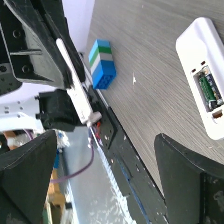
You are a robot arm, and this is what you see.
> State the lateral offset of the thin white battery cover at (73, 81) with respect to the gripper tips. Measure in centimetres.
2.0 centimeters left
